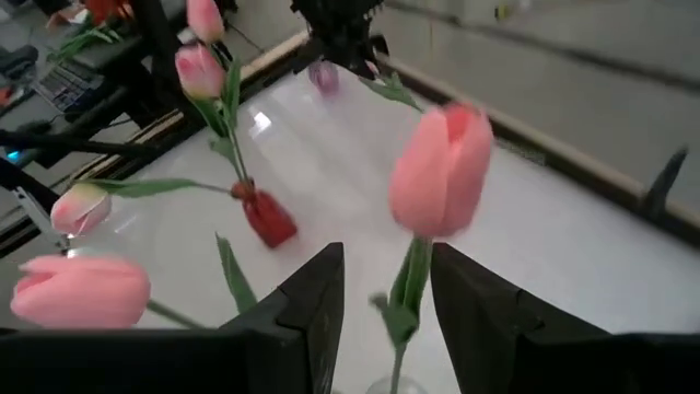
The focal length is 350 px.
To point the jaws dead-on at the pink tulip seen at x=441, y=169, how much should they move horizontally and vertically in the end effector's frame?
right by 1.6 cm, up by 2.6 cm

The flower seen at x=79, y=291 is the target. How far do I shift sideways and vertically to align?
left by 12.2 cm, down by 3.0 cm

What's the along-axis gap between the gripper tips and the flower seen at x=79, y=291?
approx. 2.3 cm

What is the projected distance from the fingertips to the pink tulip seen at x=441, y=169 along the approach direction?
approx. 0.8 cm

